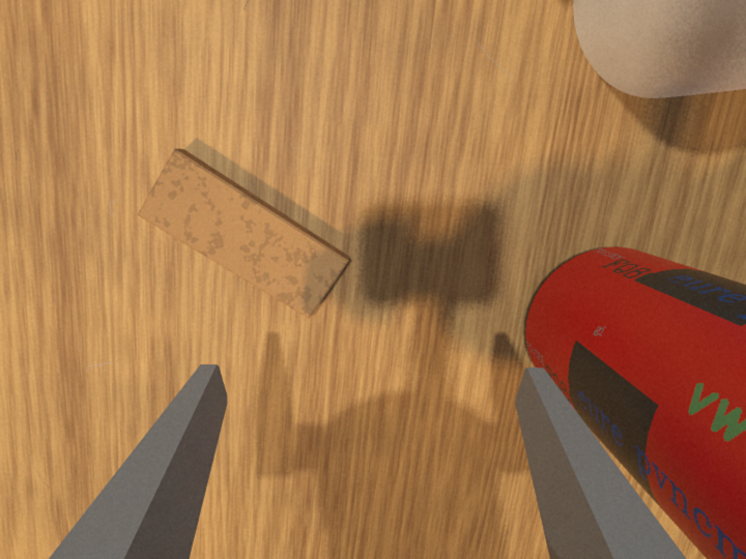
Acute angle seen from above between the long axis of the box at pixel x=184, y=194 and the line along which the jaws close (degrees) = 34
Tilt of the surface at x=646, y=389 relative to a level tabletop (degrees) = 90
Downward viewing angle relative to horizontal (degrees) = 75
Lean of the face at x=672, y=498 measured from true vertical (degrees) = 0
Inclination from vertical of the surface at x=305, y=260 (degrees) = 90
